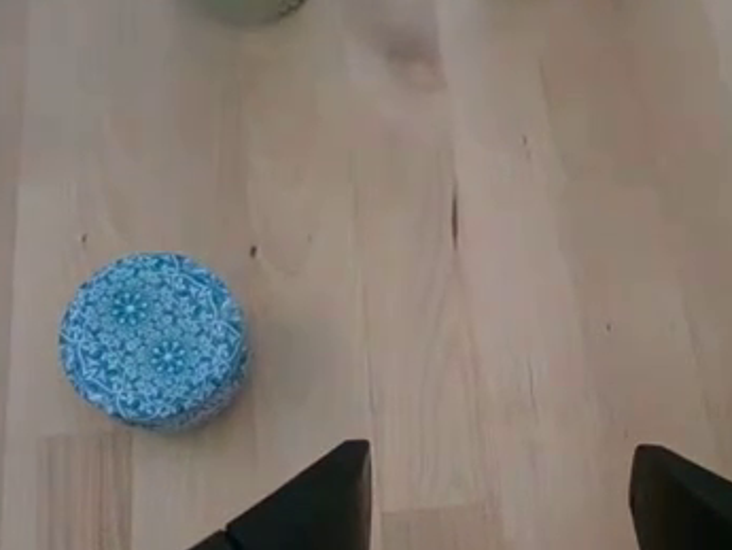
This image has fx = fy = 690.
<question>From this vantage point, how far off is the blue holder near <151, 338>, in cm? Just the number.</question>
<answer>23.7</answer>
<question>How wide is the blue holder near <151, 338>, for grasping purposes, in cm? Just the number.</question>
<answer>6.3</answer>
